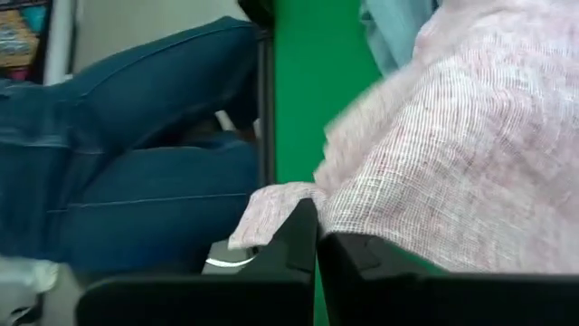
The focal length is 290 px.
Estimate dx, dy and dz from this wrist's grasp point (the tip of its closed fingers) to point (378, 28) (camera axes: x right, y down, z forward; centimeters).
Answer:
(8.2, -15.6, 19.1)

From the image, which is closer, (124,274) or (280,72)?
(280,72)

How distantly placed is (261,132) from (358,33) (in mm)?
156

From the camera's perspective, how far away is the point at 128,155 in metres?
0.546

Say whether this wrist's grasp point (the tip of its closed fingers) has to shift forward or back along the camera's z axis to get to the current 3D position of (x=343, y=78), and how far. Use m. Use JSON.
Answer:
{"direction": "forward", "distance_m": 0.214}

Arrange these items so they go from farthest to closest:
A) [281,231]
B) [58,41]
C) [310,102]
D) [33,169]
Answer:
[58,41] > [33,169] > [310,102] > [281,231]

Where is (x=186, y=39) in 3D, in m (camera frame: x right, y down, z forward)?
(-0.187, -0.228, 0.540)

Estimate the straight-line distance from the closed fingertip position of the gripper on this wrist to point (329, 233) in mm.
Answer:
25

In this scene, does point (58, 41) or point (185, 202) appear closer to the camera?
point (185, 202)

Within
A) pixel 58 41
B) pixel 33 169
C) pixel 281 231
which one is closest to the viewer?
pixel 281 231

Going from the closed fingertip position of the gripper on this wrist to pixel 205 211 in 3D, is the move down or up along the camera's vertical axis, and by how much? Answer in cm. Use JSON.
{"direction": "down", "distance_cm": 6.7}

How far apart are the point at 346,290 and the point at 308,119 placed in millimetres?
270

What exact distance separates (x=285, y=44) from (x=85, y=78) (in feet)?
1.348

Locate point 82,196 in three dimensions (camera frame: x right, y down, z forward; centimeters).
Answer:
(-36.6, 6.1, 52.0)

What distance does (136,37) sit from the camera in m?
1.557

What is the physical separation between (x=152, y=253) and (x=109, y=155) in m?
0.198

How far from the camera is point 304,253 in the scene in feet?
0.212

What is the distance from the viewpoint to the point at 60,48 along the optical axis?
1.545 m

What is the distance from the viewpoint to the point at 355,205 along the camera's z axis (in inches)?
3.56

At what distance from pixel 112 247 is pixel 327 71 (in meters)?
0.484

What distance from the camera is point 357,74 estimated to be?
1.043 feet

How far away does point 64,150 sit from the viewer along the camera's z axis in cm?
50.1

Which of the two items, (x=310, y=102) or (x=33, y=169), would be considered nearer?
(x=310, y=102)

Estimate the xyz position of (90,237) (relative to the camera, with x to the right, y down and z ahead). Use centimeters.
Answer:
(-35.0, 13.3, 51.7)

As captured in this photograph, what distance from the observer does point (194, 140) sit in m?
0.573

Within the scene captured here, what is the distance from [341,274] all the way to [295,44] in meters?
0.326

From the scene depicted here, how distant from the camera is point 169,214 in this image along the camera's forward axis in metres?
0.516
